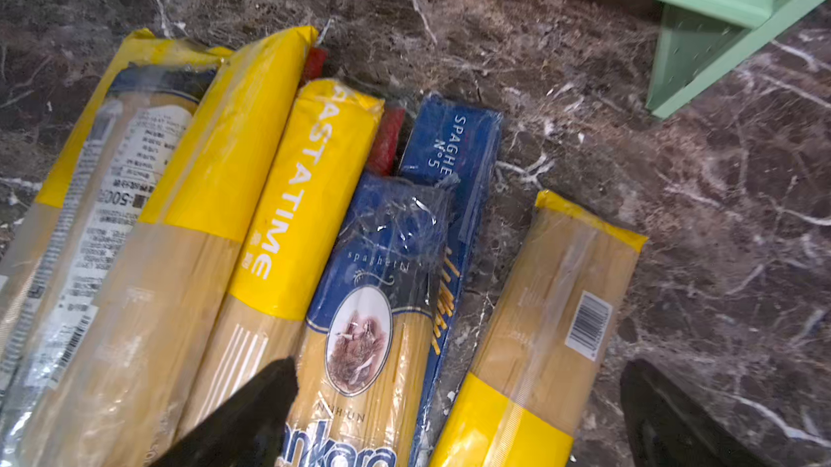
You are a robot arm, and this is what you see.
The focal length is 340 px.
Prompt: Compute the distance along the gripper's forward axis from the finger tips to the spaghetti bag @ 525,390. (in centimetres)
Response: about 8.1cm

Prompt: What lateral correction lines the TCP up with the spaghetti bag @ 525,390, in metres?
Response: right by 0.048m

